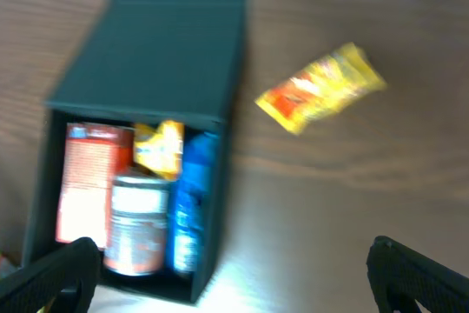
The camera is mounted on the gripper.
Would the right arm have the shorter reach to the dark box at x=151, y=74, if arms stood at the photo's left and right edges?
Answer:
no
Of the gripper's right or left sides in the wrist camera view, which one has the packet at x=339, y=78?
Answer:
right
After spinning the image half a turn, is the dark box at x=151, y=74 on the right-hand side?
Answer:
yes
